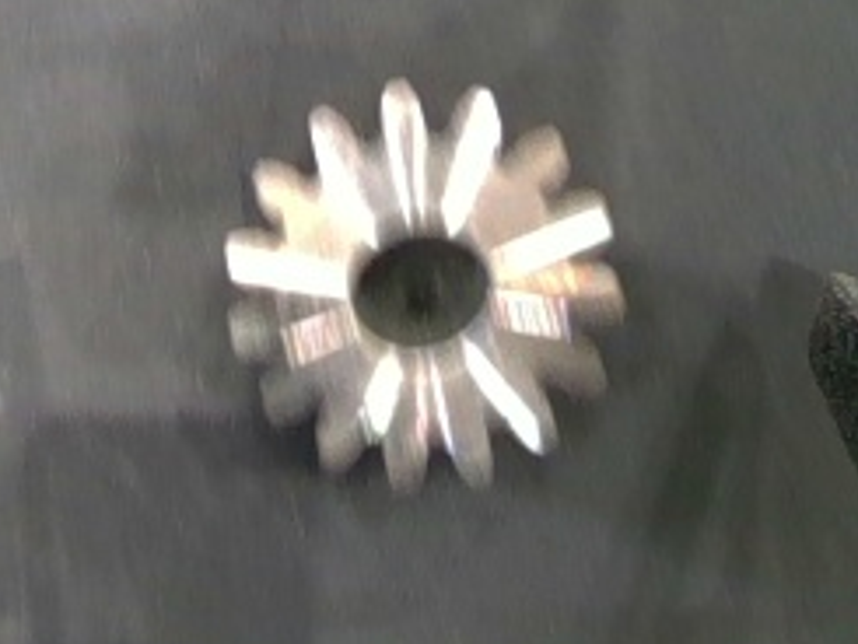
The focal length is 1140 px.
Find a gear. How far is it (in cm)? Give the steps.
Location: (429, 292)
Endpoints: (243, 299), (610, 269)
Apparent size = √((610 − 243)² + (299 − 269)²) = 368 px
True size ≈ 4.3 cm
Distance = focal length × true size / apparent size = 1140 × 4.3 / 368 = 13.3 cm
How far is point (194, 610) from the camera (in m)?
0.159
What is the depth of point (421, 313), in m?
0.133
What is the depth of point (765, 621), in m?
0.153
